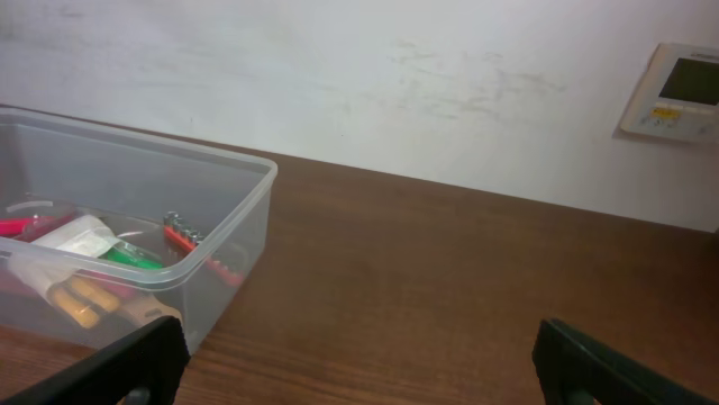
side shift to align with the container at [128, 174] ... 24.9 cm left
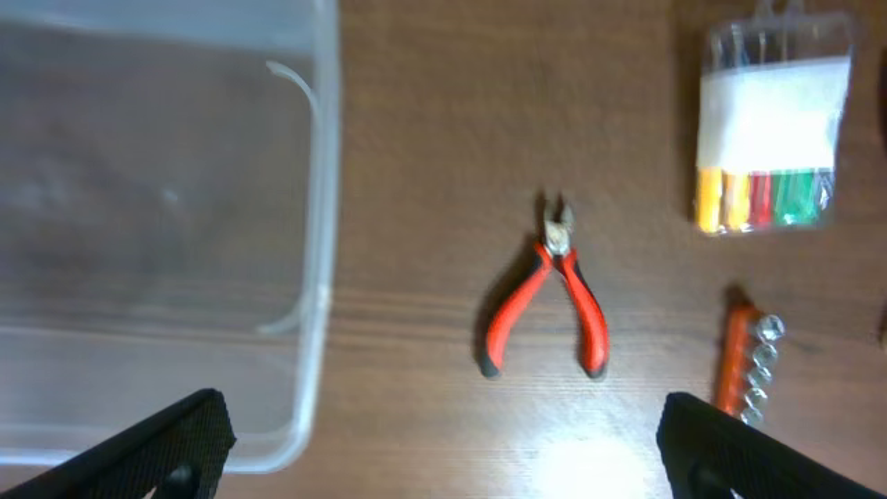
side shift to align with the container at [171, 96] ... 14.4 cm left
